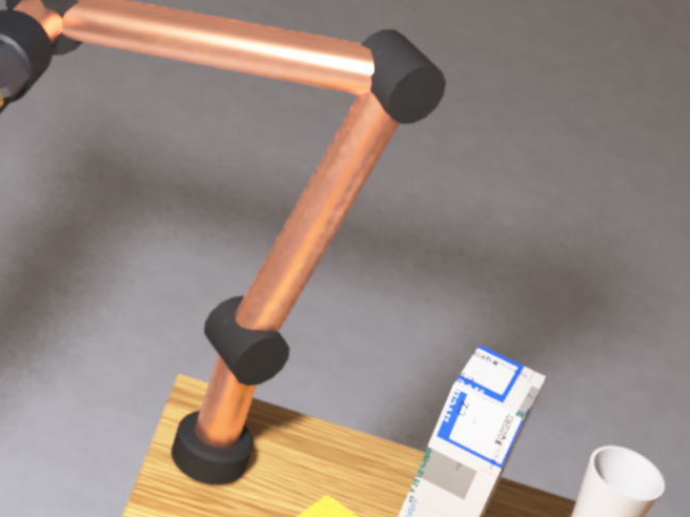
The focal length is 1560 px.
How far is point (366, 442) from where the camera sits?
153.1cm

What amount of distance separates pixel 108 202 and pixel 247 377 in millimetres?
1589

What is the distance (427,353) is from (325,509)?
141.6 centimetres

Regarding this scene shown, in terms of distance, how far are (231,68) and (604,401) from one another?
5.517 feet

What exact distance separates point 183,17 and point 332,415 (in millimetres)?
1354

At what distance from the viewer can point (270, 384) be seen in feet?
8.454

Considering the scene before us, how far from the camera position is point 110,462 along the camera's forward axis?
7.578ft

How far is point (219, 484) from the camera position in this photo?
1.416 metres

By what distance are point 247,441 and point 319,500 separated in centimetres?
9.2

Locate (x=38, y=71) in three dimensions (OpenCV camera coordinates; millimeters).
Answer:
(-243, -148, 1237)

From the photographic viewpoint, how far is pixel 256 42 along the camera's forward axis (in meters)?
1.268

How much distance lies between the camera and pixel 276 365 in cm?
136.0

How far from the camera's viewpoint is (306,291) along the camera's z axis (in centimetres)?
283.2

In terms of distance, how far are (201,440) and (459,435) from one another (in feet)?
0.825

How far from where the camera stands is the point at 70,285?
2.642 meters

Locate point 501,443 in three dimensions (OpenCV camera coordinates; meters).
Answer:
(0.129, 0.153, 1.283)

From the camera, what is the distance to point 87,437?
234.1cm

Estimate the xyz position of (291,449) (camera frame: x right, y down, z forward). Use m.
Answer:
(-0.051, 0.182, 1.490)
